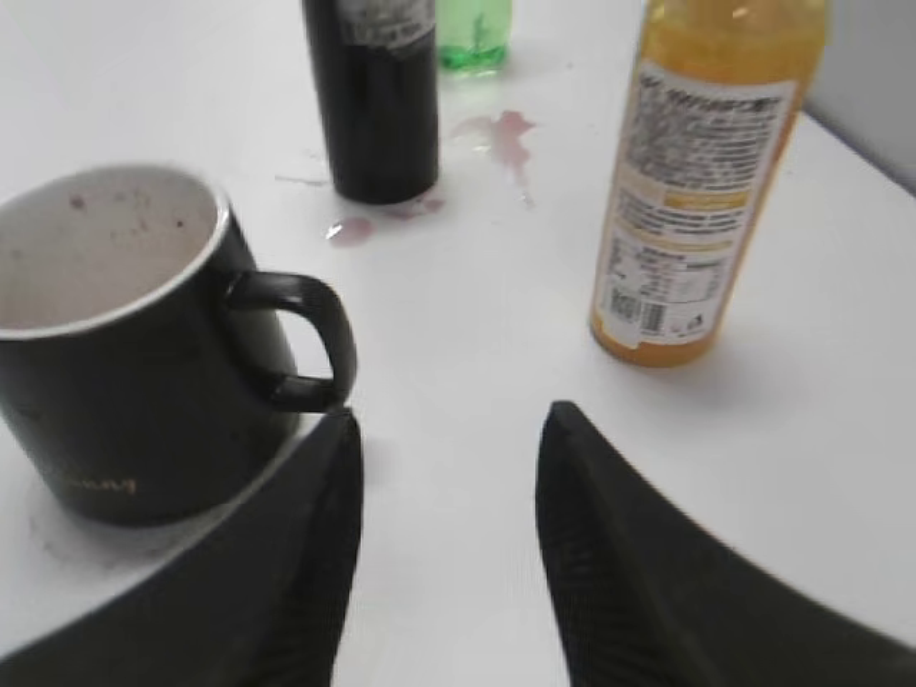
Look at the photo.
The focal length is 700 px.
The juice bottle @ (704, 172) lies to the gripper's right.
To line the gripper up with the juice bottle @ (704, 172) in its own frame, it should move 7.7 centimetres right and 2.6 centimetres up.
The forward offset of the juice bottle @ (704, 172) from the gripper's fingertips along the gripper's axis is 10.7 centimetres.
